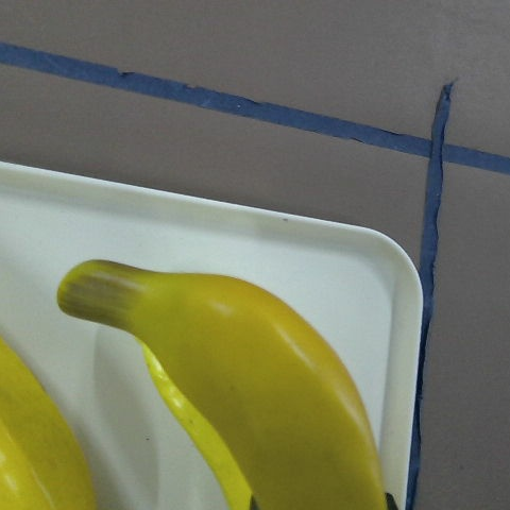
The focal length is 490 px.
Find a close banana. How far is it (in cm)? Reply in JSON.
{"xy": [249, 361], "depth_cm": 11.9}
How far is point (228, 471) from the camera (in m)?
0.192
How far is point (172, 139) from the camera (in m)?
0.237
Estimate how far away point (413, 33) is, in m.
0.273
